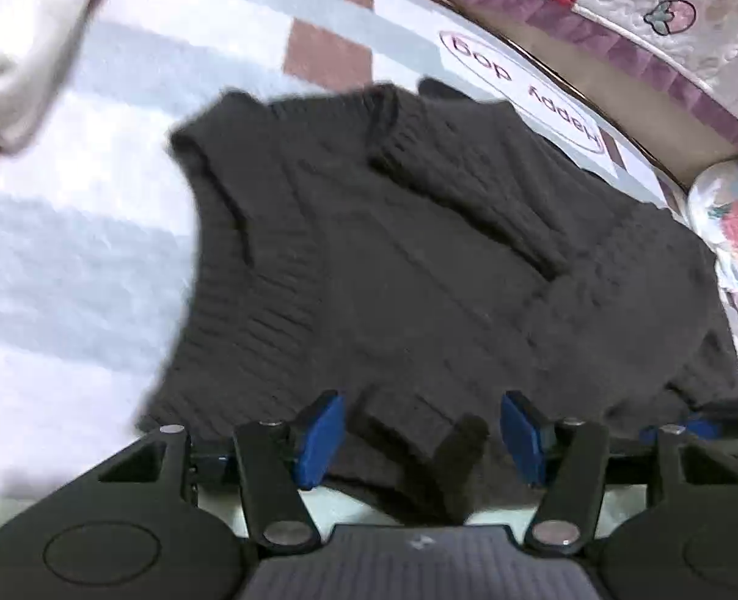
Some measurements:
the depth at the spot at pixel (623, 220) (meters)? 0.419 meters
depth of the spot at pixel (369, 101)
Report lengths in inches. 10.6 inches
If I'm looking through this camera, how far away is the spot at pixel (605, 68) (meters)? 0.523 meters
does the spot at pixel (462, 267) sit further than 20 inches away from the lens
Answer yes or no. no
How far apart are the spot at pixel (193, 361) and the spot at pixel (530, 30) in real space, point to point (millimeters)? 549 millimeters
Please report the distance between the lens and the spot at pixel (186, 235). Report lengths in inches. 7.9 inches
